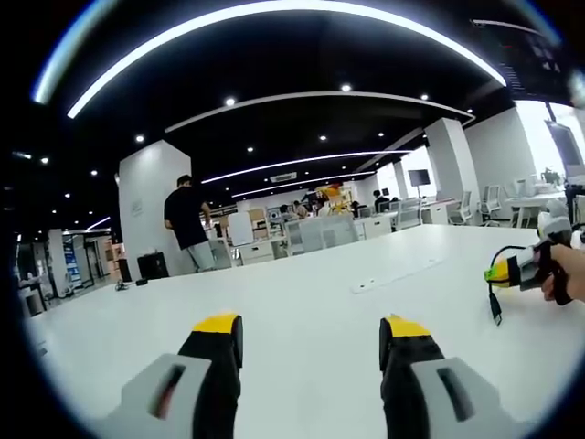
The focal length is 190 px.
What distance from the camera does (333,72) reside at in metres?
2.097

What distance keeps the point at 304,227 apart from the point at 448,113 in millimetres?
4430

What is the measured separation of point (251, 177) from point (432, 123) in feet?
16.772

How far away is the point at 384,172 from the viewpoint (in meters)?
5.676

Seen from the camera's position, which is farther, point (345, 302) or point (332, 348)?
point (345, 302)

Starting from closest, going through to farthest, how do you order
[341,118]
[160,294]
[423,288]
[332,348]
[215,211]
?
[332,348]
[423,288]
[160,294]
[341,118]
[215,211]

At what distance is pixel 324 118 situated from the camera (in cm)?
346.3

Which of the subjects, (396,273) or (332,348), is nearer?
(332,348)

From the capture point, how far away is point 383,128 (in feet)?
13.290

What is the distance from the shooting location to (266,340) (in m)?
0.283

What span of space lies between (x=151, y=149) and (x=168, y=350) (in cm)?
298.7

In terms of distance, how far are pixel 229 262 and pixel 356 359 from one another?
2279 mm

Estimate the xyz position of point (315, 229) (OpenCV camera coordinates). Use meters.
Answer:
(0.070, 0.029, 1.534)

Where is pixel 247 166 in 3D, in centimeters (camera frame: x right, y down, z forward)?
(-164.1, -160.3, 494.3)

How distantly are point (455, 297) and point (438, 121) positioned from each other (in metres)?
4.500

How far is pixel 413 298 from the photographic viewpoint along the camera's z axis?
0.312 meters

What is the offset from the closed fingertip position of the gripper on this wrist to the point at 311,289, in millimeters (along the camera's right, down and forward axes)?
(14, 119, 367)

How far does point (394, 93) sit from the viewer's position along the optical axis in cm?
258.1

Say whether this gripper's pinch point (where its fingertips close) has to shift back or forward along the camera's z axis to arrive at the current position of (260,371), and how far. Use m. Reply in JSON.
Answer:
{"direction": "forward", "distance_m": 0.078}

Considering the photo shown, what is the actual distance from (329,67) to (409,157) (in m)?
4.666

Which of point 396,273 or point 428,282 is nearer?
point 428,282

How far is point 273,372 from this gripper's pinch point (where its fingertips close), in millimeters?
169

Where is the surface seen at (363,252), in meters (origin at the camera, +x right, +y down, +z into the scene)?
(0.233, 0.114, 0.771)

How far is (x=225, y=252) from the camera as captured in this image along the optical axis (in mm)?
2212

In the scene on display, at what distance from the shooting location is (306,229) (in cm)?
152.2

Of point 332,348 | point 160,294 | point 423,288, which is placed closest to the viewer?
point 332,348

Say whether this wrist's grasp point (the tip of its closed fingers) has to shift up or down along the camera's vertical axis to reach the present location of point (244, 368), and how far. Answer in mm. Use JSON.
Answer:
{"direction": "down", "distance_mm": 154}
